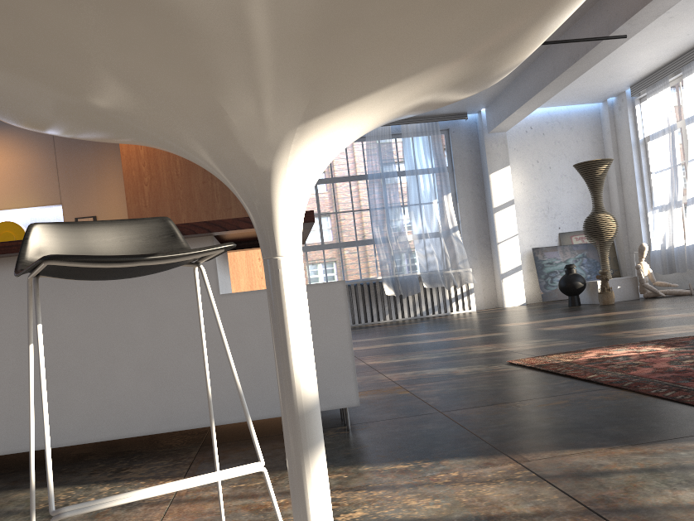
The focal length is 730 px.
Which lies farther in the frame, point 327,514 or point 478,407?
point 478,407

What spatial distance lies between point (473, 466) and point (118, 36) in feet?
6.27

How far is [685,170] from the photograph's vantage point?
1305cm

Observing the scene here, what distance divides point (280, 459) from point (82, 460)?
1062 millimetres

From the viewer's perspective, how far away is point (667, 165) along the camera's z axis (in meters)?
13.2

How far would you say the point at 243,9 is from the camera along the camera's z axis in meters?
0.70

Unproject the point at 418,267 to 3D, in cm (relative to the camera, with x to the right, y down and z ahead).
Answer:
(145, 15, 1479)

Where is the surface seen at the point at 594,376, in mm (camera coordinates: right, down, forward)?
(1313, 615, 3829)

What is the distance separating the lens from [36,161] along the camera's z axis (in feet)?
18.7

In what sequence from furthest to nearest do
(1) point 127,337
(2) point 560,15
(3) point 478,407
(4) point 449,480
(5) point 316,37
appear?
(3) point 478,407, (1) point 127,337, (4) point 449,480, (2) point 560,15, (5) point 316,37

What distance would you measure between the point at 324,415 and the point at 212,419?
1999 millimetres

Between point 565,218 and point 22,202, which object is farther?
point 565,218

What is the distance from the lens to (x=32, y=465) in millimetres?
1567

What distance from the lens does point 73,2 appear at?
666 mm

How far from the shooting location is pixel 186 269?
3.13 m

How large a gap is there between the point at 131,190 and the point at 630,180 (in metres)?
11.9

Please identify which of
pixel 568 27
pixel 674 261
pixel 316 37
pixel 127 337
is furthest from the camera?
pixel 674 261

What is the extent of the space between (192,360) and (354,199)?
11781 mm

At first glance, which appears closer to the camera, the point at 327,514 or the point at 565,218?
the point at 327,514

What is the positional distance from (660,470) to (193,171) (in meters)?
3.98

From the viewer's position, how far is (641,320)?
7.22 m

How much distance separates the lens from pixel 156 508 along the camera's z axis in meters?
2.28

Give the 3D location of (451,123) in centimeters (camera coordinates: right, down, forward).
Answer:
(214, -278, 1506)
